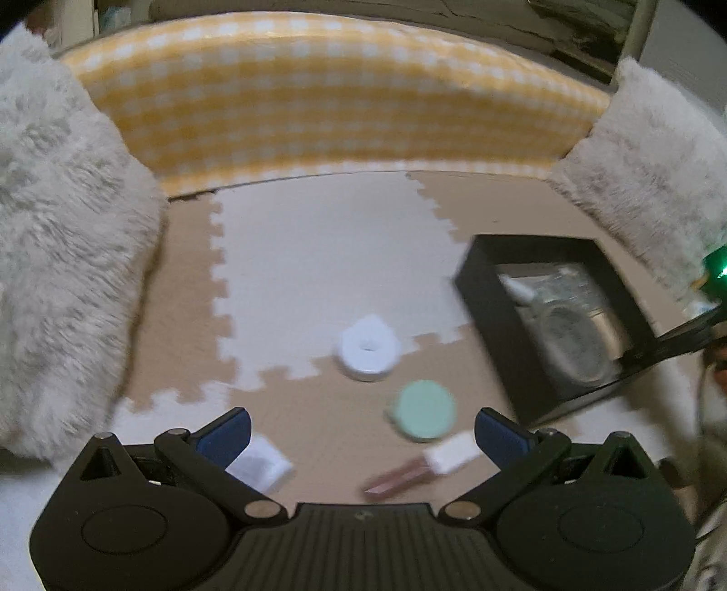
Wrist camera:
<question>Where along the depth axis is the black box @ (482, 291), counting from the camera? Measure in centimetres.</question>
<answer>30.3 centimetres</answer>
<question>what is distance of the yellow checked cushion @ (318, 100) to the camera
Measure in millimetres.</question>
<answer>341 millimetres</answer>
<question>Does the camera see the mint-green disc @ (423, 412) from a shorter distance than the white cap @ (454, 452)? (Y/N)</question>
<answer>N</answer>
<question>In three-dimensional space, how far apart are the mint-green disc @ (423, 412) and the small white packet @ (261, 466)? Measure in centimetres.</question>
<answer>12.9 centimetres</answer>
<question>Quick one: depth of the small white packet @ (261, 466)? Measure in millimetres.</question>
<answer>212 millimetres</answer>
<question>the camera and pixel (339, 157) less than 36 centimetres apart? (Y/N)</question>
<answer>N</answer>
